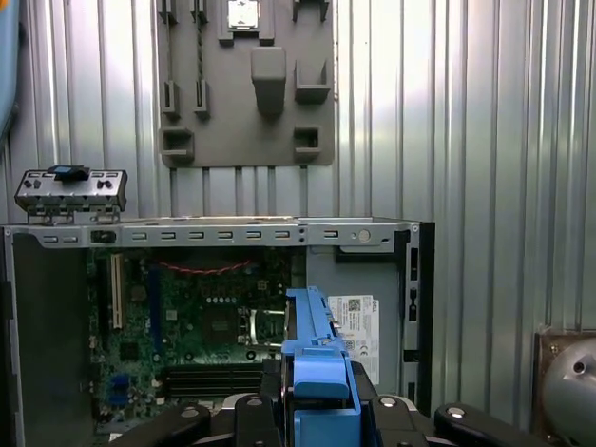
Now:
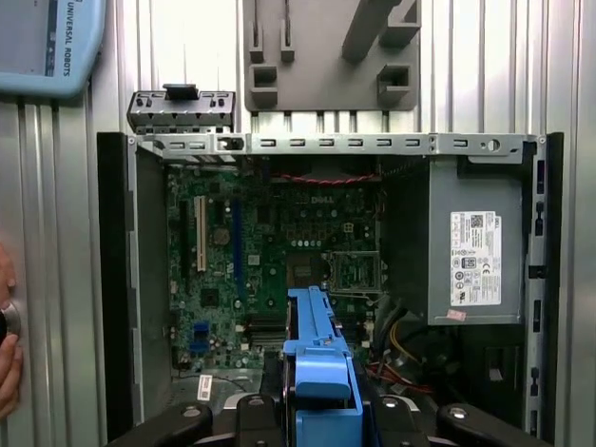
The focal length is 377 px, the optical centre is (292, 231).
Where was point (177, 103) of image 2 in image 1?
[66, 184]
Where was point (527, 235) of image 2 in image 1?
[402, 319]
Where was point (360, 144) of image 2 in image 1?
[230, 236]
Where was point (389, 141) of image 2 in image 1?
[259, 233]
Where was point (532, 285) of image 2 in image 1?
[407, 368]
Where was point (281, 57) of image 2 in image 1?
[196, 115]
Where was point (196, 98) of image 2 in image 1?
[85, 178]
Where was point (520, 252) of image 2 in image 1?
[397, 335]
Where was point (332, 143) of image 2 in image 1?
[202, 235]
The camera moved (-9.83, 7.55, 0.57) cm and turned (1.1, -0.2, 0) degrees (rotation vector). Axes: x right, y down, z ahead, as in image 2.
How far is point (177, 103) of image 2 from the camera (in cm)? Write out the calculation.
In image 1: (66, 184)
Lens distortion: small
Corrected for the turn = (66, 184) rotated by (-1.1, 0.2, 0) degrees = (68, 191)
Disparity in x = 68 - 177 = -109 px
Pixels from centre = 68 - 292 = -224 px
Depth = (focal length * move right - pixels from centre * move ahead) / disparity = (377 * (-9.83) - (-224) * 0.57) / (-109) = (-3705.91 - (-127.68)) / (-109) = -3578.23 / (-109) = 32.8 cm
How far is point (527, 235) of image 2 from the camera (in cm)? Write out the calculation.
In image 1: (402, 319)
Lens distortion: small
Corrected for the turn = (402, 319) rotated by (-1.1, 0.2, 0) degrees = (404, 327)
Disparity in x = 404 - 527 = -123 px
Pixels from centre = 404 - 292 = 112 px
Depth = (focal length * move right - pixels from centre * move ahead) / disparity = (377 * (-9.83) - 112 * 0.57) / (-123) = (-3705.91 - 63.84) / (-123) = -3769.75 / (-123) = 30.6 cm
